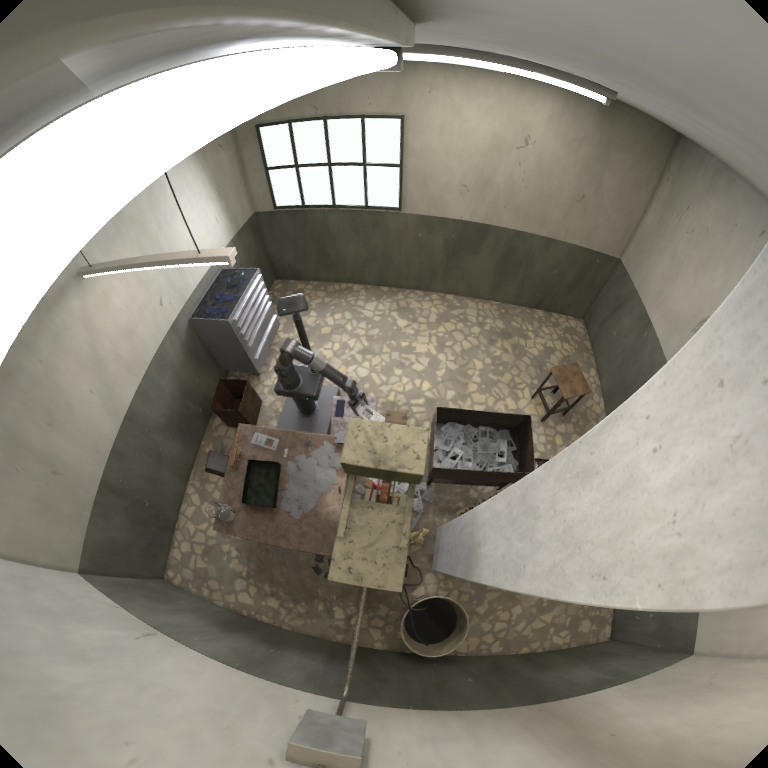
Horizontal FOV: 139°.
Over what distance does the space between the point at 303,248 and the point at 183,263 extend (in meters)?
2.707

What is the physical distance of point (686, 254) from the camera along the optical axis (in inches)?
65.93

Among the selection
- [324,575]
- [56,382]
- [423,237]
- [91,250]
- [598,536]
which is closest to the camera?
[598,536]

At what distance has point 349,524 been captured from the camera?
1.434 m

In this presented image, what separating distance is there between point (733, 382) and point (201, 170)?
332.5 cm

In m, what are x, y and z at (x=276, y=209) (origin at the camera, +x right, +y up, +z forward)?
(-1.218, 1.977, 3.083)

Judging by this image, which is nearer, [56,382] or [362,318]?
[56,382]

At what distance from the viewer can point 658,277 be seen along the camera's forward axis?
2112 millimetres

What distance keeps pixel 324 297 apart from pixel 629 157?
12.518 ft

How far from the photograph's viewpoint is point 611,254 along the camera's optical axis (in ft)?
9.051

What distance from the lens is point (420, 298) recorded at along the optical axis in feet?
12.546

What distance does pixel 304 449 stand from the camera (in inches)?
81.05

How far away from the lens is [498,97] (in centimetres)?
174.5

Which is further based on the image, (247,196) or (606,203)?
(247,196)

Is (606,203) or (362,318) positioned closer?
(606,203)

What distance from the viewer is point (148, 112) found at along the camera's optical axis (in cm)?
3.2

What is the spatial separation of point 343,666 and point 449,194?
399.2 centimetres

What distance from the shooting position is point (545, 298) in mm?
3579

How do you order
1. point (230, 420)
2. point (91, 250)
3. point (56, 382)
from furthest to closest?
point (230, 420) > point (91, 250) > point (56, 382)

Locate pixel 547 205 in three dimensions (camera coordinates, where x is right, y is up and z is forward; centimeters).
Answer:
(163.4, 178.4, 253.3)

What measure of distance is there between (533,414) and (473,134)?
9.063 ft

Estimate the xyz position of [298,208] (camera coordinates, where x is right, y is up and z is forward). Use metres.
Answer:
(-0.946, 1.942, 3.059)

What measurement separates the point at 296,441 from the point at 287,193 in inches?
102.71
